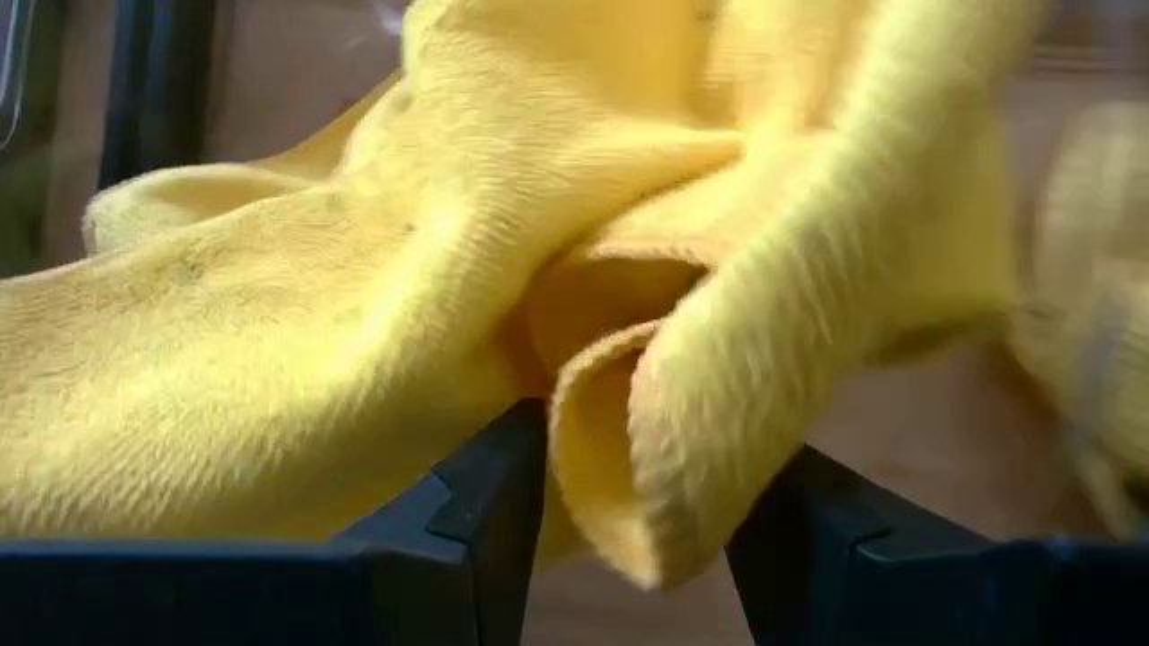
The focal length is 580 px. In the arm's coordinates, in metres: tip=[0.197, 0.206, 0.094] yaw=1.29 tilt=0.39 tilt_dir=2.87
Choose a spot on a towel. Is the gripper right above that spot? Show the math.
Towel: at (1079, 340)
Spot straight below the gripper: (609, 393)
Offset right in the picture ~ 0.151 m
Offset up in the picture ~ 0.018 m
Picture right, in the arm's axes = (cos(yaw), sin(yaw)) = (cos(1.29), sin(1.29)) = (0.277, 0.961)
Picture up, in the arm's axes = (-sin(yaw), cos(yaw)) = (-0.961, 0.277)
Move = offset right * picture right + offset up * picture up = 0.151 * (0.277, 0.961) + 0.018 * (-0.961, 0.277) = (0.025, 0.150) m
New position = tip + move = (0.197, 0.206) + (0.025, 0.150) = (0.222, 0.356) m
Length of the move = sqrt(0.025**2 + 0.150**2) = 0.152 m
Lined up (within 0.02 m)? 0.152 >= 0.02, so no
